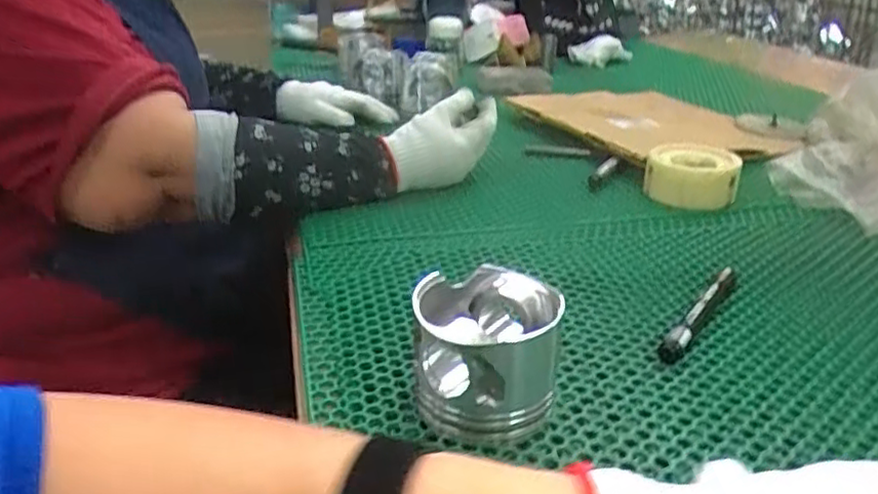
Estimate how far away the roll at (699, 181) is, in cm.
74.4
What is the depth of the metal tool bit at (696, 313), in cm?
52.7
